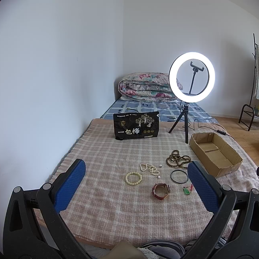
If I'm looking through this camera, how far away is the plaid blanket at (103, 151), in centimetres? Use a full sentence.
In this image, the depth of the plaid blanket at (103, 151) is roughly 55.6cm.

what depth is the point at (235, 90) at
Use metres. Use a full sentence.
In this image, the depth of the point at (235, 90) is roughly 1.513m.

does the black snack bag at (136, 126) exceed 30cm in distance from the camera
yes

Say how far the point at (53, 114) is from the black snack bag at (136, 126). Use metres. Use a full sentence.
The black snack bag at (136, 126) lies at a distance from the point at (53, 114) of about 0.404m.

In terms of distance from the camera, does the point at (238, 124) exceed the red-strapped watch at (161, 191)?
yes

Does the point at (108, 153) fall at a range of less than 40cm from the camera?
no

